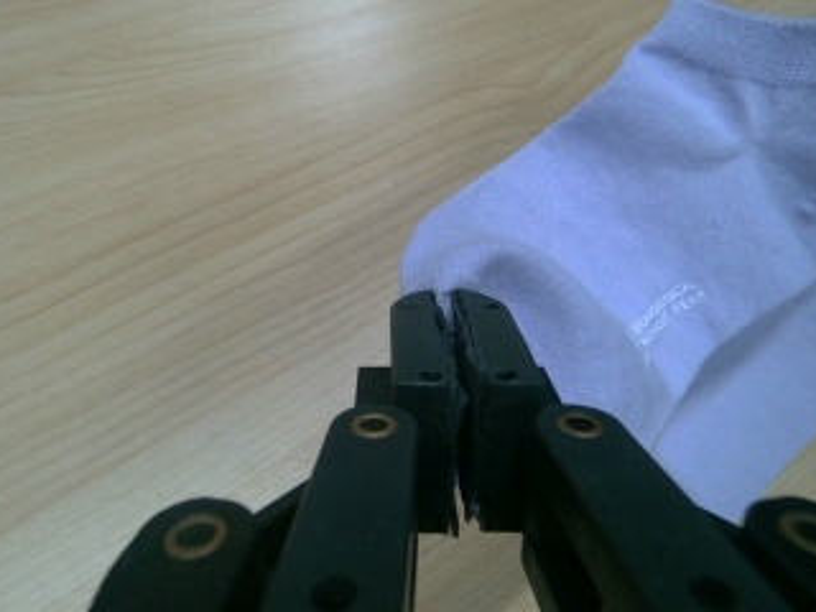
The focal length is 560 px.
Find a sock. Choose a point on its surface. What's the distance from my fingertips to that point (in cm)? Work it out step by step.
Where the fingertips would meet: at (435, 343), depth ≈ 11.4 cm
Sock: at (674, 210), depth ≈ 15.9 cm
Ahead = object depth - fingertip depth = 15.9 - 11.4 = 4.5 cm
Right of the fingertips ≈ 7.3 cm
Down from the fingertips ≈ -3.5 cm
Distance = sqrt(ahead^2 + right^2 + down^2) = sqrt(4.5^2 + 7.3^2 + (-3.5)^2) = 9.3 cm
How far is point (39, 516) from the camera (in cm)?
16.1
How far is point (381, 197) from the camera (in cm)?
22.9
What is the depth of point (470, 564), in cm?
16.7
